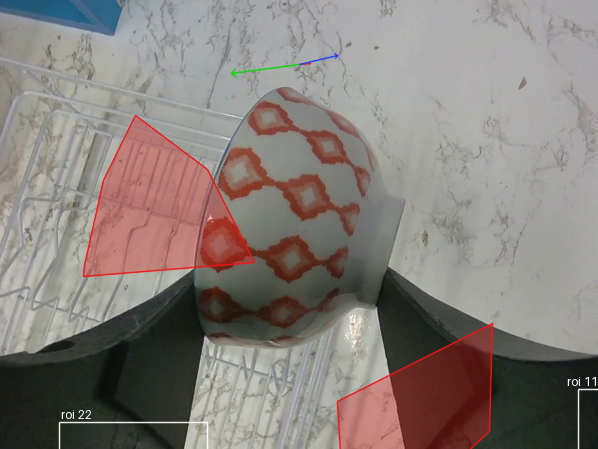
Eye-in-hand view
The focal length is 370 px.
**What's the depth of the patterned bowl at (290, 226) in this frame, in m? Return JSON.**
{"value_m": 0.116}

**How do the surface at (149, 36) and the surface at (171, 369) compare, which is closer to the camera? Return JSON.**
{"value": "surface at (171, 369)"}

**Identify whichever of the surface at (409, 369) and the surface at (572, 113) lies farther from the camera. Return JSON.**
{"value": "surface at (572, 113)"}

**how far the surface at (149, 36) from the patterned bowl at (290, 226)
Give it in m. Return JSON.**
{"value_m": 0.366}

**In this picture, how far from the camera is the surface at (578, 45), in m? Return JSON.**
{"value_m": 0.341}

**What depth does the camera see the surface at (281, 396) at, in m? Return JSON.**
{"value_m": 0.334}

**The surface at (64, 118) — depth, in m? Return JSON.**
{"value_m": 0.381}

